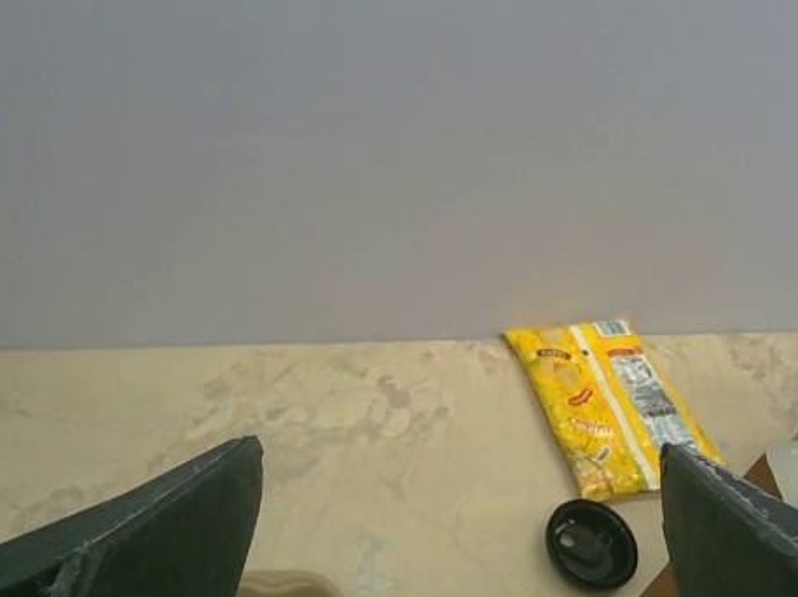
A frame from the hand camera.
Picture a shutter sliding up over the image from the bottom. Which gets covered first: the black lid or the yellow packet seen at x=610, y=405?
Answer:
the black lid
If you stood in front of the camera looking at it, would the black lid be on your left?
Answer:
yes
